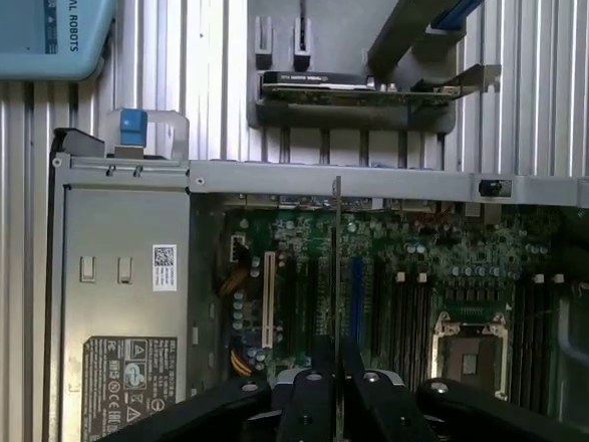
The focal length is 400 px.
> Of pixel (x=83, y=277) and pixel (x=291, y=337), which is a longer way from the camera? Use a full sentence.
Out of pixel (x=83, y=277) and pixel (x=291, y=337), the one further from the camera is pixel (x=291, y=337).
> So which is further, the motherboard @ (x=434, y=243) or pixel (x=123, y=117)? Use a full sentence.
Of the motherboard @ (x=434, y=243) and pixel (x=123, y=117), the more distant from the viewpoint is the motherboard @ (x=434, y=243).
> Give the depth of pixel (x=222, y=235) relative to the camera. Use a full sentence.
From the viewpoint of this photo, pixel (x=222, y=235) is 357 mm away.
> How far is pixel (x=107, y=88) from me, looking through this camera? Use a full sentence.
In this image, the depth of pixel (x=107, y=88) is roughly 379 mm.
